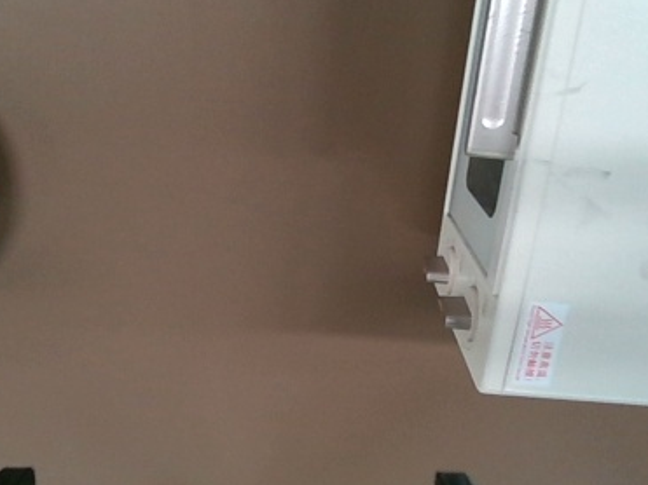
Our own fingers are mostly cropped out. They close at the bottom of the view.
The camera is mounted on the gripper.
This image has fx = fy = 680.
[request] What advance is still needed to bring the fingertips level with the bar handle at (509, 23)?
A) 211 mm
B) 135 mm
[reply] A
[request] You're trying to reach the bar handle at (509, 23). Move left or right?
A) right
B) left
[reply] A
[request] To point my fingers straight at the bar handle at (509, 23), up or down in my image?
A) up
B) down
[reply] A
